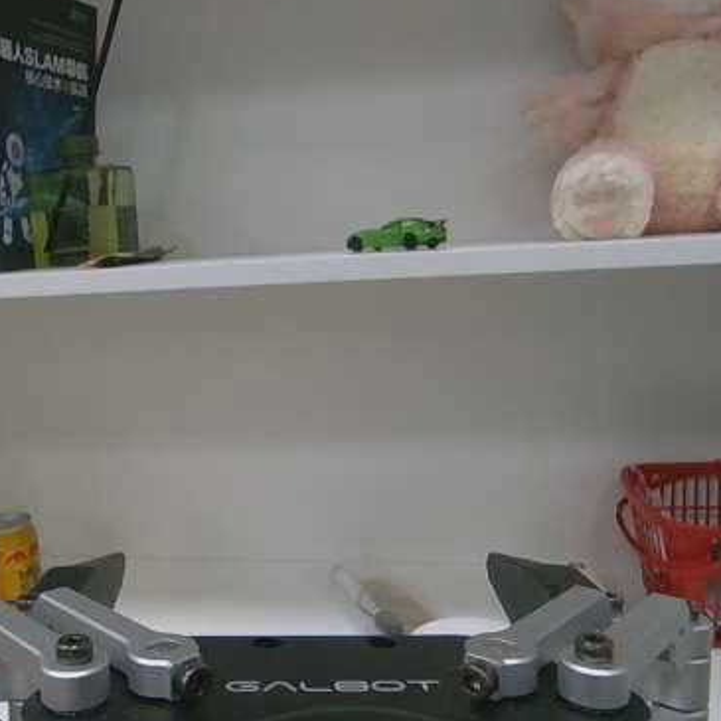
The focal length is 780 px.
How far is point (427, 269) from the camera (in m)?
0.55
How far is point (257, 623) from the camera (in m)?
0.75
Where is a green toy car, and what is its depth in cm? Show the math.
Position in the image: (400, 234)
Opposite edges: (348, 237), (446, 232)
Apparent span = √((446 - 348)² + (237 - 232)²) = 98 px
Real span ≈ 7.9 cm
Distance from the camera = focal length · real span / apparent span = 780 · 7.9 / 98 = 62.9 cm
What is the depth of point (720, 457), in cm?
76.9
